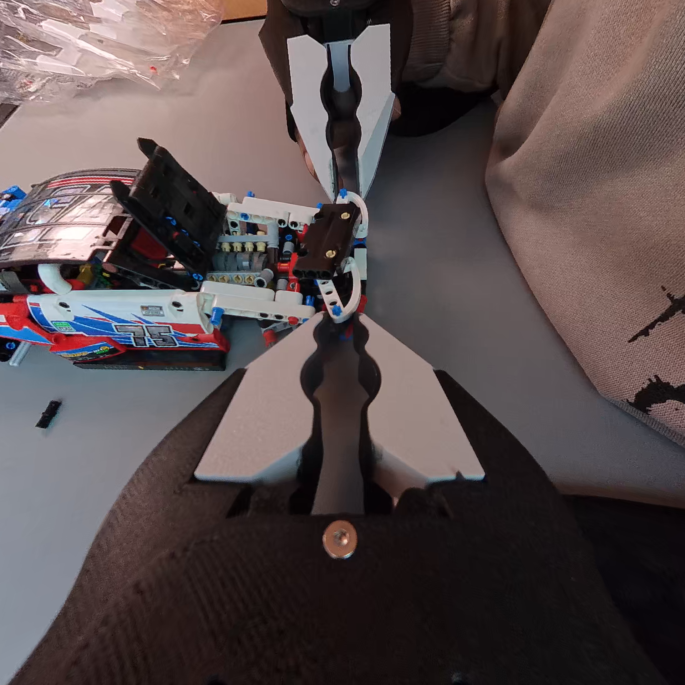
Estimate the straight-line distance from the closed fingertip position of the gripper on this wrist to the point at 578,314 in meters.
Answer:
0.138

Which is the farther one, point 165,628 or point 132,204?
point 132,204

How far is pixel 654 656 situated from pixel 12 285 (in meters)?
0.315

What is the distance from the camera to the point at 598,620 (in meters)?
0.045

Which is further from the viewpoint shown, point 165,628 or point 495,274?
point 495,274

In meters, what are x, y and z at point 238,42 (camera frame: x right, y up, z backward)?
(-0.157, 0.451, -0.433)

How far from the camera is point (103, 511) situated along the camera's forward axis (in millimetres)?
148

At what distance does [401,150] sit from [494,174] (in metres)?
0.098

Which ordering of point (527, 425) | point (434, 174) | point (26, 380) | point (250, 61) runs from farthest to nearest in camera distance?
point (250, 61), point (434, 174), point (26, 380), point (527, 425)

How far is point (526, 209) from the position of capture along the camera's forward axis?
20.0cm

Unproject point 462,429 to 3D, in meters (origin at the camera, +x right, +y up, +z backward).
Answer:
(0.031, -0.023, -0.075)

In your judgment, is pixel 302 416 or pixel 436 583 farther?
pixel 302 416

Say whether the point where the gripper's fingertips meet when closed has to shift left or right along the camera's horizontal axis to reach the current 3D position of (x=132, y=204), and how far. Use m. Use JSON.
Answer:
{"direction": "left", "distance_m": 0.092}

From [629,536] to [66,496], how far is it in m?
0.264

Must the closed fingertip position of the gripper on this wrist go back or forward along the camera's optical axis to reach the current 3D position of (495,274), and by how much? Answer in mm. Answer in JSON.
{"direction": "forward", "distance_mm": 51}

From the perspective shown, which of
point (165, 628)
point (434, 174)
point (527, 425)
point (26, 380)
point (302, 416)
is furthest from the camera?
point (434, 174)

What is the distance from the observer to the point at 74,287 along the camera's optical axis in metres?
0.158

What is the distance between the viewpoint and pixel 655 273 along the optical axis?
0.446ft

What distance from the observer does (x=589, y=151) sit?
5.73 inches

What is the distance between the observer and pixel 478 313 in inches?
7.48

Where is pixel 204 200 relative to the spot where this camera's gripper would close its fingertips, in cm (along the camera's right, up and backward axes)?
(-7.8, 6.6, -1.0)

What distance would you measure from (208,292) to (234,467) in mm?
113

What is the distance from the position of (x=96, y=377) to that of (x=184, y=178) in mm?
137

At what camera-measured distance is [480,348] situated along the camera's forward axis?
0.584ft

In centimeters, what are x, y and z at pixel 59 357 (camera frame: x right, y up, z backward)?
(-19.0, -1.0, -19.3)

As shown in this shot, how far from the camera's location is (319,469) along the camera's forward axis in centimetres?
15.0

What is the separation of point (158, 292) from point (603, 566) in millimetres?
230
